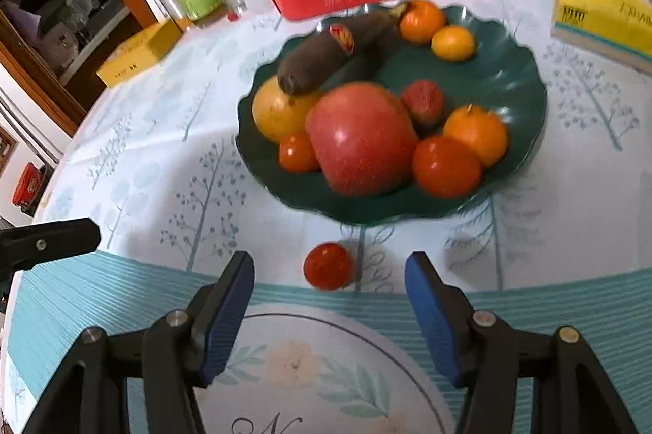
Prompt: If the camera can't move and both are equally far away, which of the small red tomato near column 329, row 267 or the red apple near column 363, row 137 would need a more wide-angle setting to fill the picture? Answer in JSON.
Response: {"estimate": "the red apple"}

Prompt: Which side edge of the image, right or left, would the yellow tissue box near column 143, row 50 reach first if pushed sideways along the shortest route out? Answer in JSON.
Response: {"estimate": "left"}

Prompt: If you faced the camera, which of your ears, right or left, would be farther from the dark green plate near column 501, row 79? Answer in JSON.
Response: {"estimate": "right"}

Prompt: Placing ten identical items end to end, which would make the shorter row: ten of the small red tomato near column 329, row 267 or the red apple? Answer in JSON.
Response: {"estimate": "the small red tomato"}

